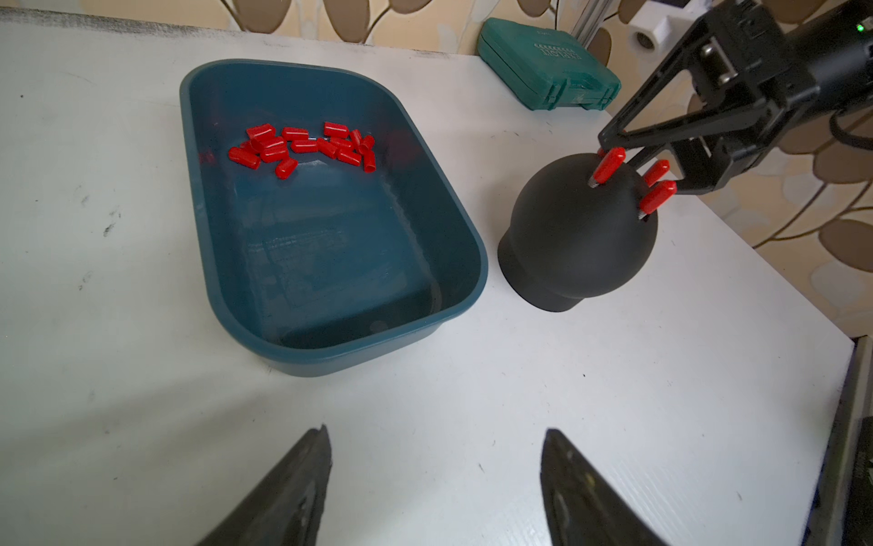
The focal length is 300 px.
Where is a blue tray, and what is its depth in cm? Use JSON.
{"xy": [343, 256], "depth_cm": 25.3}
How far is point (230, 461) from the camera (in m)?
0.17
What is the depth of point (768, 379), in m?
0.34
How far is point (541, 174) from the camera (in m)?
0.26
